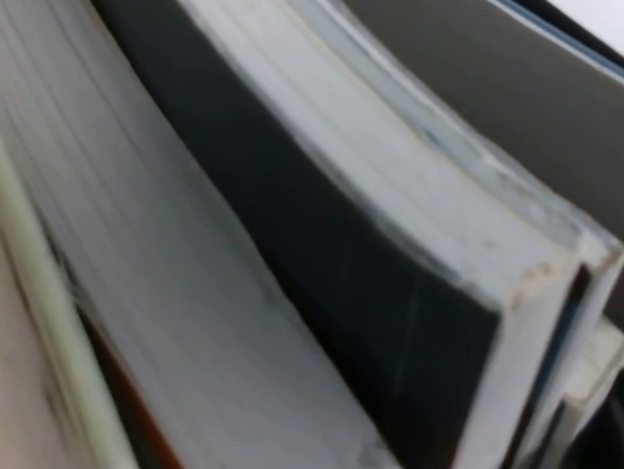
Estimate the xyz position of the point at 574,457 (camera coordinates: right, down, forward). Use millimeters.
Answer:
(34, 29, 108)

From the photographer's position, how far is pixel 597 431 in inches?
4.14

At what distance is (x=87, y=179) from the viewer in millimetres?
103

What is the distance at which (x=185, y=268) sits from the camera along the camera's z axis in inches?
3.75

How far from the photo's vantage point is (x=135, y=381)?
0.274 ft

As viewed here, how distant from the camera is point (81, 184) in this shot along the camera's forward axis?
0.102 m

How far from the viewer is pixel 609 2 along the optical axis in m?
0.466

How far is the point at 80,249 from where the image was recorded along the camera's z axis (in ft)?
0.310

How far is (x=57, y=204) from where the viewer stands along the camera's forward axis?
9.9 centimetres

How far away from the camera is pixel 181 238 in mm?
99
